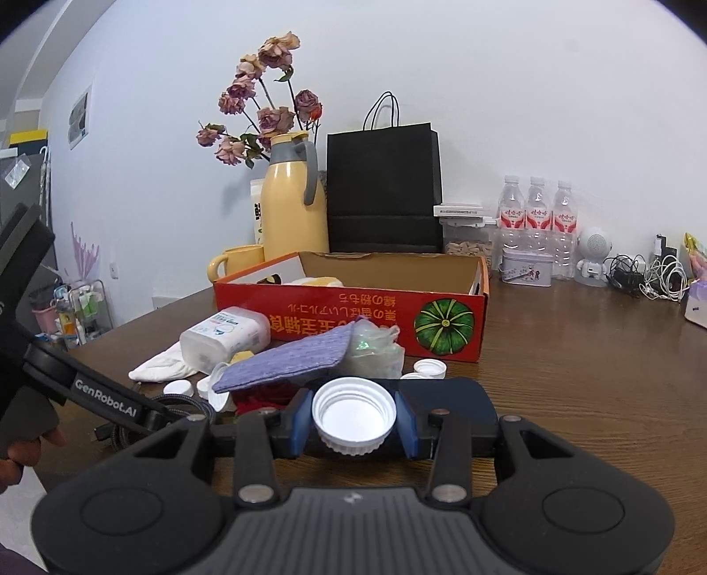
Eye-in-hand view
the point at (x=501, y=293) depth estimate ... 540 mm
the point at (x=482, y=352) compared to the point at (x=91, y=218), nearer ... The point at (x=482, y=352)
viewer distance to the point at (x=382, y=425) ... 129 mm
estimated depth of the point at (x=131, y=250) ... 1262 mm
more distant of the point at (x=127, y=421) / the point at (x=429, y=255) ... The point at (x=429, y=255)
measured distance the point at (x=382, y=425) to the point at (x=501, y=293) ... 488 mm
